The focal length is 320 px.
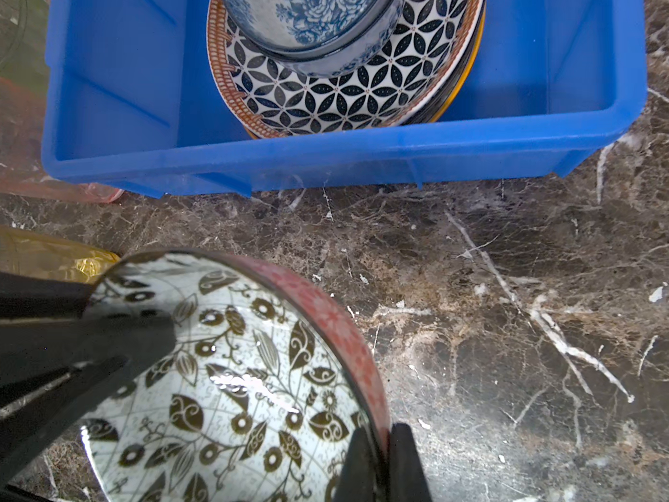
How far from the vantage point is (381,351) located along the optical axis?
0.822 feet

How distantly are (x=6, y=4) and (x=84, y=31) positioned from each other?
0.288 ft

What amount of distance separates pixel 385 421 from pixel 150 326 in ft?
0.285

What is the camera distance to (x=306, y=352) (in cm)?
13.8

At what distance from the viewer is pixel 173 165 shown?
0.698 feet

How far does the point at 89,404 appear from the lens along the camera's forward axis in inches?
4.70

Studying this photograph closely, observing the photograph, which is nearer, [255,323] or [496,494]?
[255,323]

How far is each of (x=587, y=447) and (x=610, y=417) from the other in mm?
25

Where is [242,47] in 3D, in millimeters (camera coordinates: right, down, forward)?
(-69, -150, 271)

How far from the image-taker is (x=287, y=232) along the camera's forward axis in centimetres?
29.3

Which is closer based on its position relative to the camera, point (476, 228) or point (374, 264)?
point (476, 228)

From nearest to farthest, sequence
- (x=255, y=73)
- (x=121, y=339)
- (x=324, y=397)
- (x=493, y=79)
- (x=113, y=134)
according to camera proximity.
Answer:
(x=121, y=339) < (x=324, y=397) < (x=493, y=79) < (x=255, y=73) < (x=113, y=134)

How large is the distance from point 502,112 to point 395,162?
0.341 feet

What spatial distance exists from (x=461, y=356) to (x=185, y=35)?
384 millimetres

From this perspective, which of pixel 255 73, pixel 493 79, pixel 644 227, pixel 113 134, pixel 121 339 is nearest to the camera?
pixel 121 339

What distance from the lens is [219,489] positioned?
0.140 metres

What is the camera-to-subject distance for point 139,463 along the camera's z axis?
137 millimetres

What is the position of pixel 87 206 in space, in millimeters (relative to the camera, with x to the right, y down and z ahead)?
(-257, -44, 389)

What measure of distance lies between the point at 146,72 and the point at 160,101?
0.073 ft

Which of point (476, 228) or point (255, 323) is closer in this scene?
point (255, 323)

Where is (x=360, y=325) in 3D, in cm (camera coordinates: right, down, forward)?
(2.3, 5.7, 25.9)

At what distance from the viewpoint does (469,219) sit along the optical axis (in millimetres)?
234

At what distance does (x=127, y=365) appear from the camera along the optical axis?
0.123 m
